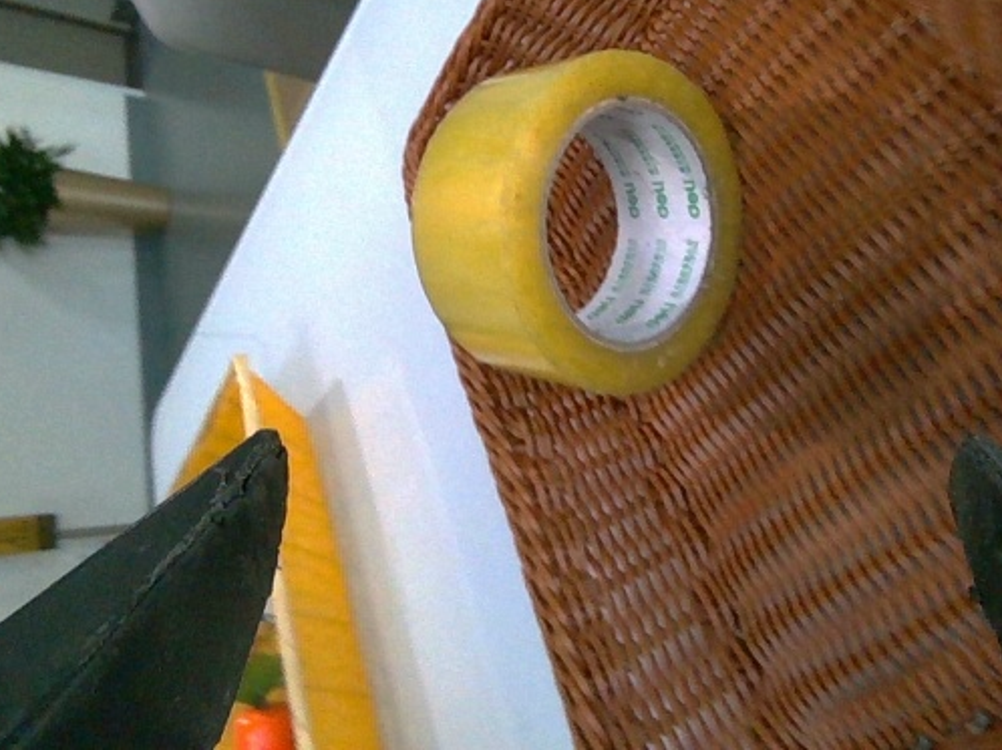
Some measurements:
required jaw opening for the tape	12 cm.
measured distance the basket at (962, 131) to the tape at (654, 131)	10 cm.
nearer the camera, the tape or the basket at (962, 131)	The basket.
